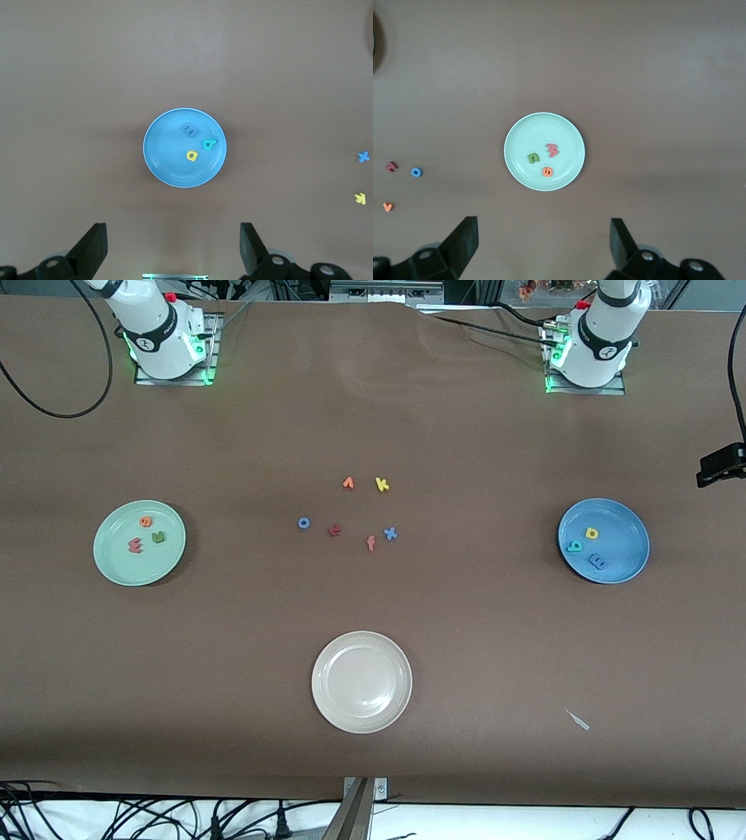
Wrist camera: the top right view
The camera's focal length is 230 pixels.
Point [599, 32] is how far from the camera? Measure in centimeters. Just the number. 51.5
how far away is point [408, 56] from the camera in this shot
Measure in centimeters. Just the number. 54.8
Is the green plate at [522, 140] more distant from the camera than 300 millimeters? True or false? true
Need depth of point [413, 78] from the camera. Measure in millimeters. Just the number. 557
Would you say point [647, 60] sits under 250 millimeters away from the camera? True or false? false
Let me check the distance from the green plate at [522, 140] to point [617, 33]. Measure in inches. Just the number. 13.3
